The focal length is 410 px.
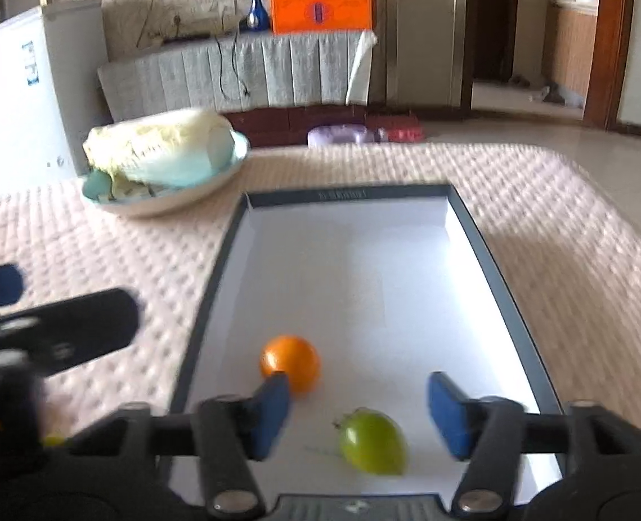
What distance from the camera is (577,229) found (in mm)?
338

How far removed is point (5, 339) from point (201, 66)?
5.868ft

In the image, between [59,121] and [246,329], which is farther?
[59,121]

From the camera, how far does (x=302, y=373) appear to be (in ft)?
0.683

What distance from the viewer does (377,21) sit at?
1.778 metres

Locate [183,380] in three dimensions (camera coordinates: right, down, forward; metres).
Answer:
(-0.068, 0.057, 0.190)

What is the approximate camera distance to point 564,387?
20.5 cm

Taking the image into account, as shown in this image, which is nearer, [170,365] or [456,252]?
[170,365]

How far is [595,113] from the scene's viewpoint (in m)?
2.107

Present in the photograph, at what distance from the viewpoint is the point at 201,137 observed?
40.6 centimetres

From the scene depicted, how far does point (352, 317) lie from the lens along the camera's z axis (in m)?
0.267

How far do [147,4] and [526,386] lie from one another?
7.697ft

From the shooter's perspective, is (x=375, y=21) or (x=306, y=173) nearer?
(x=306, y=173)

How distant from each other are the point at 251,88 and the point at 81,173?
2.934 ft

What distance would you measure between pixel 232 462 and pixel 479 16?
140.01 inches

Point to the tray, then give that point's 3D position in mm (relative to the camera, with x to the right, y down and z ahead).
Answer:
(471,230), at (105, -22, 278)

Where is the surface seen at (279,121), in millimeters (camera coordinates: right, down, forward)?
(-181, -599, 1731)

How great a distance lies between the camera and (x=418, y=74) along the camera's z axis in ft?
6.371

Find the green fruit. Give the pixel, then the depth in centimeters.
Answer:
[372,441], 16.7 centimeters
